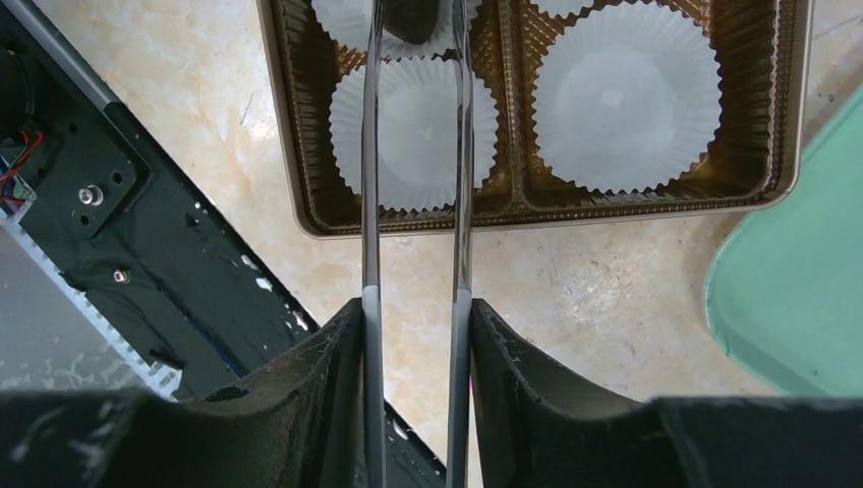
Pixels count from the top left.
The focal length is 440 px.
**Question:** Stitching this image onto the left end of a panorama, would the brown compartmented tray @ (741, 177) sit nearer the stitch line than the far edge?
**Answer:** yes

**Question:** Suppose the brown compartmented tray @ (741, 177) gets nudged to the left in the picture; would it end up more centred?
**Answer:** yes

